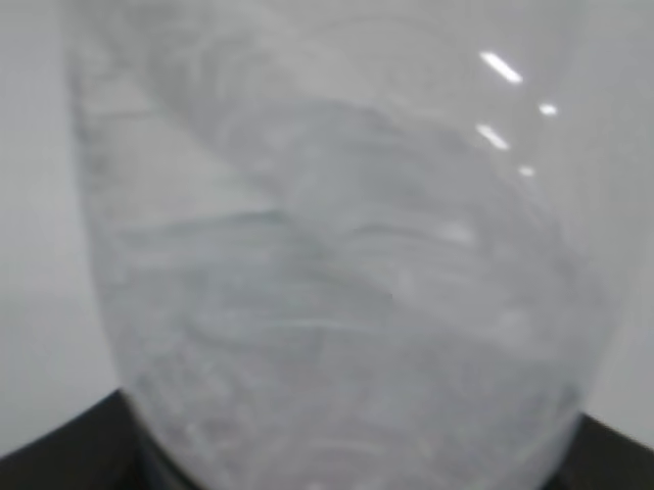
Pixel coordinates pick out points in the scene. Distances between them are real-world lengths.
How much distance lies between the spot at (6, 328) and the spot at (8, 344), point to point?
1.3 cm
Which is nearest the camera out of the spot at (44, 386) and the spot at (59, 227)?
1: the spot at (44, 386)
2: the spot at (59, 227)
1
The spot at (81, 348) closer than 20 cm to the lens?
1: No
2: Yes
1
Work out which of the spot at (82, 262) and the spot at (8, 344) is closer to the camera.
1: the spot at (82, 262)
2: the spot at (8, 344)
2
